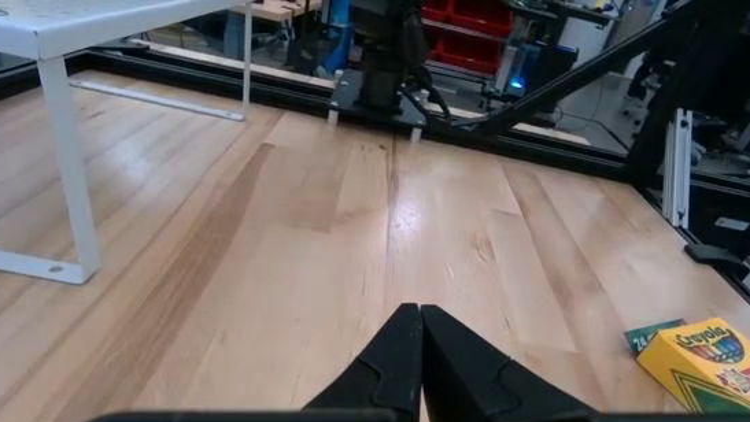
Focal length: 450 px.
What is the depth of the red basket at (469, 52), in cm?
362.3
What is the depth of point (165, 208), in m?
0.334
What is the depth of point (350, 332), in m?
0.267
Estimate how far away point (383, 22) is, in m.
0.492
